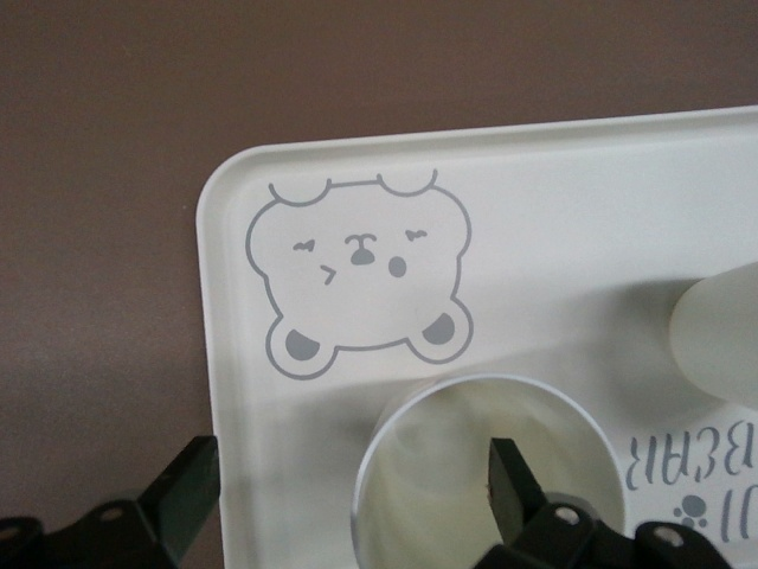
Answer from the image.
- sideways alignment to the tray seen at (535, 251): 3.3 inches right
- left-right and up-down from the gripper's centerline to the cup seen at (714, 317): 5.8 inches right, then 1.9 inches up
- Wrist image vertical direction from the gripper's centerline for the tray seen at (535, 251): up
